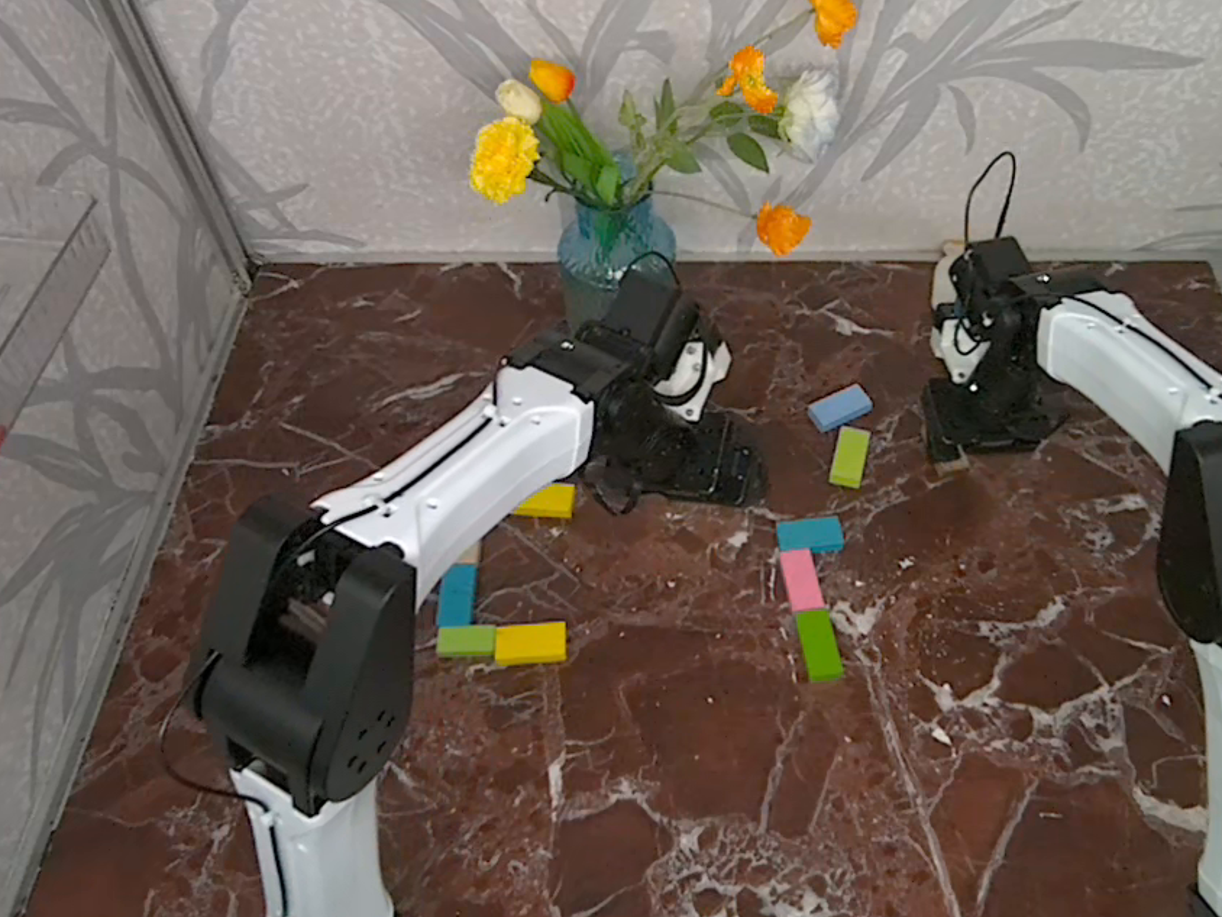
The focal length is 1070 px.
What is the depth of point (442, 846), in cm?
82.9
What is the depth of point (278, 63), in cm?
106.9
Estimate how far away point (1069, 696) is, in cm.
91.0
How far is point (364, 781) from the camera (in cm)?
51.8
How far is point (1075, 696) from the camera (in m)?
0.91
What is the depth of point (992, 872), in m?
0.82
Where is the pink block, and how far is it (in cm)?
(804, 585), 96.2 cm
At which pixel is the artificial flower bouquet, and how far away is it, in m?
(543, 134), 1.009 m
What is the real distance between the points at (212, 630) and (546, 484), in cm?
19.7
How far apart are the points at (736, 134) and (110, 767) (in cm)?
76.8
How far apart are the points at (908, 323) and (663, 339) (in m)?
0.50
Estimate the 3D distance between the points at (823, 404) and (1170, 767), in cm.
44.7
